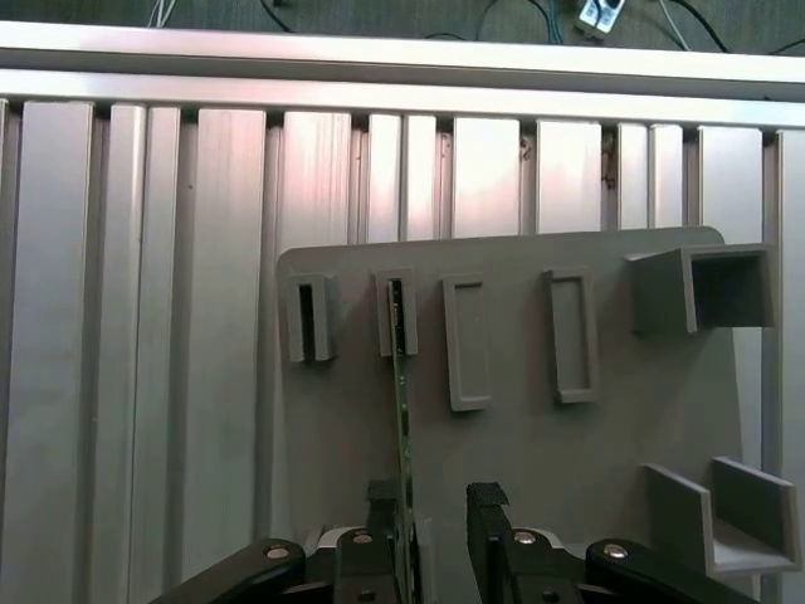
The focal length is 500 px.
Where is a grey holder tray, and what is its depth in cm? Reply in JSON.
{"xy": [571, 365], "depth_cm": 21.6}
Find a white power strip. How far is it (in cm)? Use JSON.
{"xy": [594, 24], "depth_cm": 108.7}
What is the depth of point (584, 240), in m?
0.227
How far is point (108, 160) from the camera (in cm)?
23.0
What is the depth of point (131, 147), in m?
0.229
